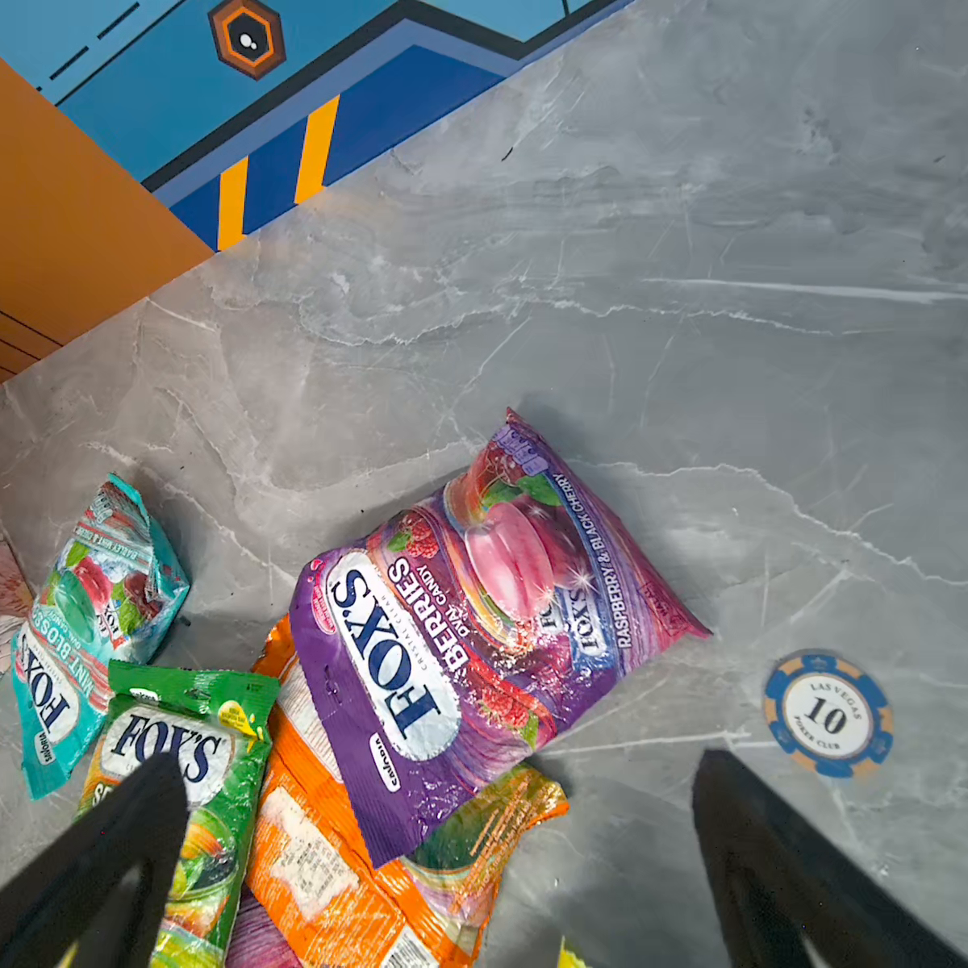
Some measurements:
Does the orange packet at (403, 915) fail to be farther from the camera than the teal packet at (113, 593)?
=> Yes.
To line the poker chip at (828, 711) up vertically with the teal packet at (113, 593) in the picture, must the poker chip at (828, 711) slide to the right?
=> No.
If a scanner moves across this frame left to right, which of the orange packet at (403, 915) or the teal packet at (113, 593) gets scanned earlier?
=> The teal packet.
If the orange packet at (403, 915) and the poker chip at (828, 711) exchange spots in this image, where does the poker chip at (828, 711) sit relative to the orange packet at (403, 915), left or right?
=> Left.
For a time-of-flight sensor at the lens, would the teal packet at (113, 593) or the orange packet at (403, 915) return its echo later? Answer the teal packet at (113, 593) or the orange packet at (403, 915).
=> The teal packet.
